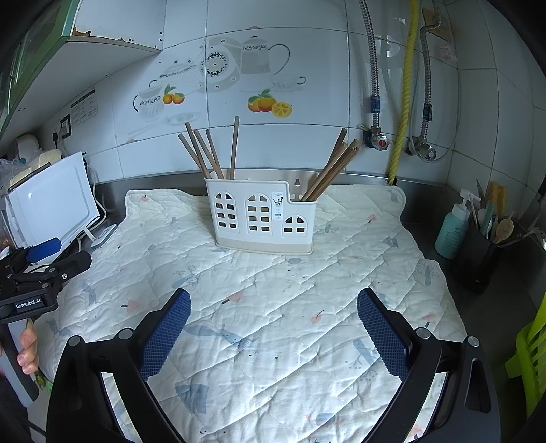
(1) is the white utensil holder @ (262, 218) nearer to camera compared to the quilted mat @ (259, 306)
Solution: no
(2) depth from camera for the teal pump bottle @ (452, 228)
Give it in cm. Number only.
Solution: 33.5
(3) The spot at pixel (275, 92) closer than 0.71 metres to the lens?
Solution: yes
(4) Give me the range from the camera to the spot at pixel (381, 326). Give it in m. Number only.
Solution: 0.074
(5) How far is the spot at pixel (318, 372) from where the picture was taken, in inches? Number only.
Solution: 7.9
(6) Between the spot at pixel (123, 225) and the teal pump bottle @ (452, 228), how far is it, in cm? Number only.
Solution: 84.2
